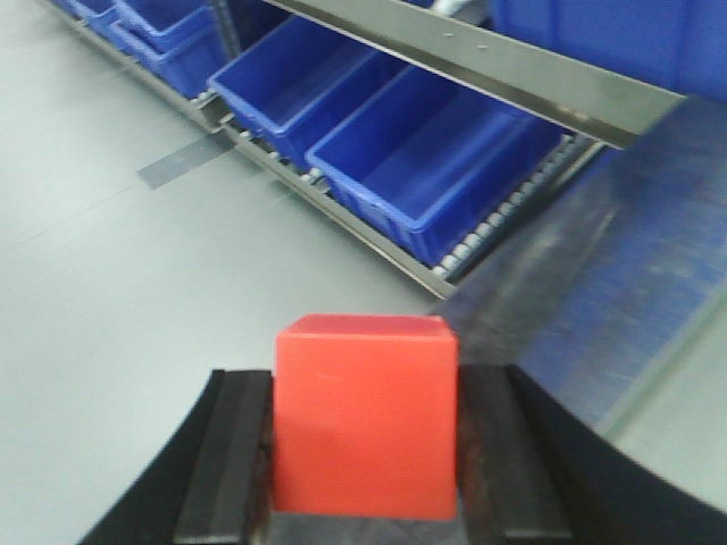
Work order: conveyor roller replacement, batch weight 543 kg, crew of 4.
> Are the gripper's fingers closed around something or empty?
They are closed around a red block.
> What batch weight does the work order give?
The work order gives a batch weight of 543 kg.
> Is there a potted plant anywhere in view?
No, there is no potted plant in view.
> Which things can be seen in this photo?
The photo shows a red block, dark gripper fingers, several blue bins, metal rails with rollers, a dark blue surface and a pale grey floor.
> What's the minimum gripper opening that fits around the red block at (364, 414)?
3.4 centimetres
